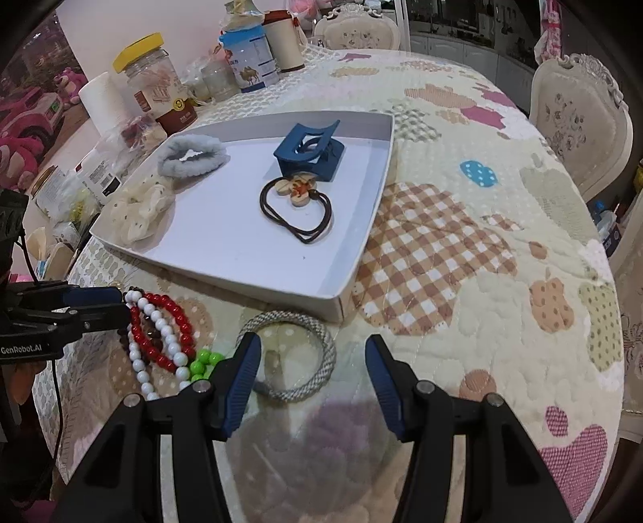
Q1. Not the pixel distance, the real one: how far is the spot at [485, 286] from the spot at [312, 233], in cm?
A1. 12.6 centimetres

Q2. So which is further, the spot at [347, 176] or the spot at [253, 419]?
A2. the spot at [347, 176]

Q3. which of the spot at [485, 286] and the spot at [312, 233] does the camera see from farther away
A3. the spot at [312, 233]

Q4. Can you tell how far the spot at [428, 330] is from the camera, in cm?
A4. 12.8 centimetres

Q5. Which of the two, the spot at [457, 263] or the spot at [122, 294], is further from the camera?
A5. the spot at [122, 294]

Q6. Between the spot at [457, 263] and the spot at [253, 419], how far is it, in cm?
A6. 16.1 centimetres

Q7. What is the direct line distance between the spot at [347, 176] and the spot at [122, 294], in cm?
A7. 24.7 centimetres

